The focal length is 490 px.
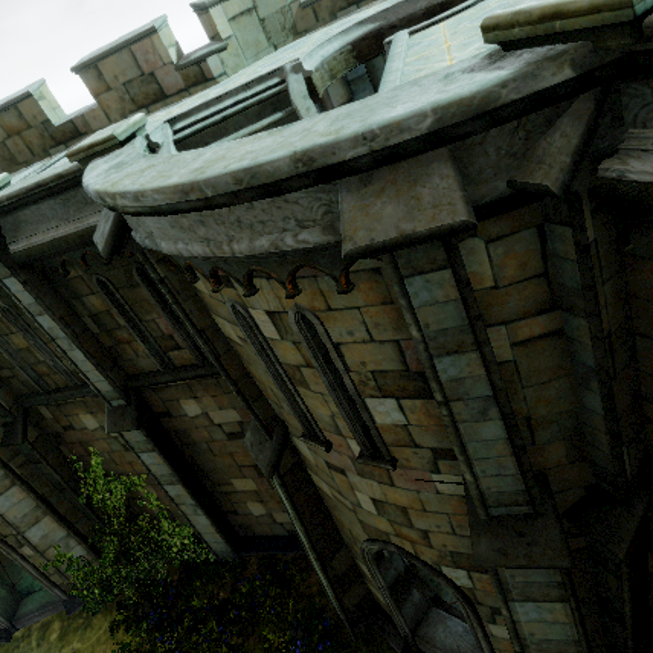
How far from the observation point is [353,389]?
5523 millimetres

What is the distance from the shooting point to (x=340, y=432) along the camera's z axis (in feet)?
21.2

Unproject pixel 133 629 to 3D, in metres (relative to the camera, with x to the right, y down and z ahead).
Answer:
(-4.73, 7.29, 12.74)

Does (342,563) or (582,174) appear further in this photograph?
(342,563)

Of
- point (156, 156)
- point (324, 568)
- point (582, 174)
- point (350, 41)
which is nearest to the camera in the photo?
point (582, 174)

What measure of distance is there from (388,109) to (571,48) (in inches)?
44.1

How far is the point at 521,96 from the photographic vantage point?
2842 millimetres

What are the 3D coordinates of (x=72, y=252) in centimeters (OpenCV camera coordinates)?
(-459, -136, 860)

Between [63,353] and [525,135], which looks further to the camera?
[63,353]

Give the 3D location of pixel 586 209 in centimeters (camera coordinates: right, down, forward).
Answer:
(189, -86, 351)

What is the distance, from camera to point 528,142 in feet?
10.4

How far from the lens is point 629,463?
5.27 meters

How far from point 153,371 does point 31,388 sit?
3.71 m

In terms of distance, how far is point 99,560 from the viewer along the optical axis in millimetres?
13553

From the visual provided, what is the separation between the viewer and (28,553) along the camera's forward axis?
13.5 meters

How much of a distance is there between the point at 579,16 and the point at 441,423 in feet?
13.2

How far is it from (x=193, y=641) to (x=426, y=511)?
28.0ft

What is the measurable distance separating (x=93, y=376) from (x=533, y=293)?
9121 millimetres

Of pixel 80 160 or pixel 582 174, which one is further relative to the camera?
pixel 80 160

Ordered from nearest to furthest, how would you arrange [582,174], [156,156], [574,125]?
[574,125] < [582,174] < [156,156]

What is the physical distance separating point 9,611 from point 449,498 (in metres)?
14.6

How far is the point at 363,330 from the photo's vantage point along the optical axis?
4.87 meters

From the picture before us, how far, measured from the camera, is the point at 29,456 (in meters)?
12.6
